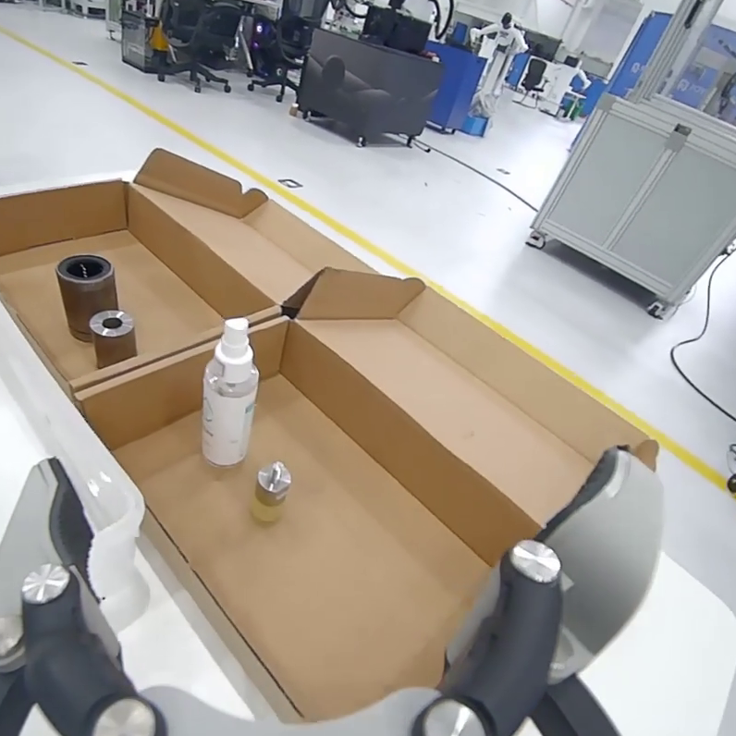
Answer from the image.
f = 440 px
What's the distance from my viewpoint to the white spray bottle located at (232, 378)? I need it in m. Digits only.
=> 0.313
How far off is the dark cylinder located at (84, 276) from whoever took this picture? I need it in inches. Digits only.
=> 17.2
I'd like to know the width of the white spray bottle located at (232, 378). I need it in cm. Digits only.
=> 3.9
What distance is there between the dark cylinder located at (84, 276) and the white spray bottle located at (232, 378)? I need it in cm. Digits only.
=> 24.1
